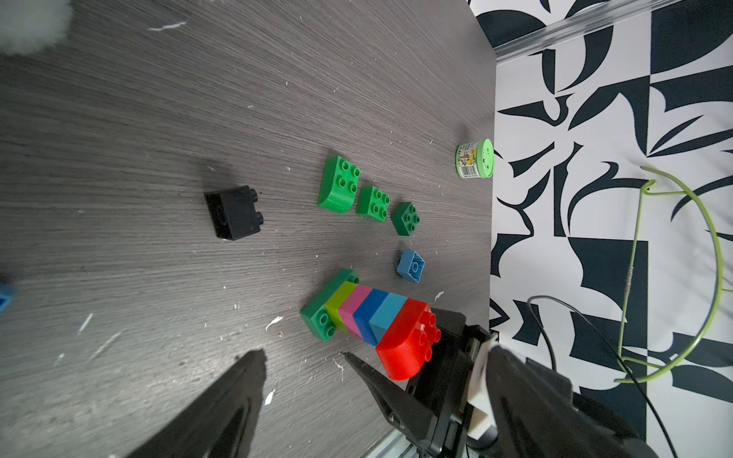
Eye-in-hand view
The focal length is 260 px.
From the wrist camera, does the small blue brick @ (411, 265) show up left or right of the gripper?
Right.
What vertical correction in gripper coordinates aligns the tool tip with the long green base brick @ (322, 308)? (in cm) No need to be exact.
Down: 9 centimeters.
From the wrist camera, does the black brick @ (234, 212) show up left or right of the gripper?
Left.
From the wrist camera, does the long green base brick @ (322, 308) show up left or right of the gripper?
Left.
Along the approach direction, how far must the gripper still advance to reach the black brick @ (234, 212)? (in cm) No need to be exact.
9 centimeters.
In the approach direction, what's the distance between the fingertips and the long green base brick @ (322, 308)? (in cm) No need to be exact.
12 centimeters.
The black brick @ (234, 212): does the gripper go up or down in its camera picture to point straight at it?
Up.
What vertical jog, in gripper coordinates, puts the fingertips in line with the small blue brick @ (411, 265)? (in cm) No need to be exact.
Down: 12 centimeters.
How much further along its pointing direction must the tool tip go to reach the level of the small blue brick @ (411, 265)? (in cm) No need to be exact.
22 centimeters.
